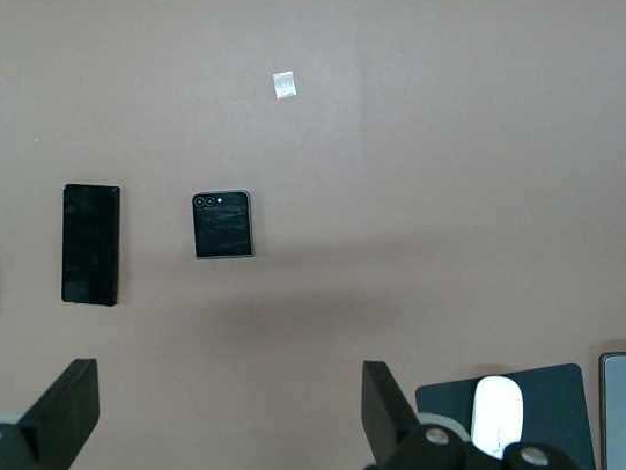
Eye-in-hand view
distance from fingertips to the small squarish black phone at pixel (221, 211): 40.9 cm.
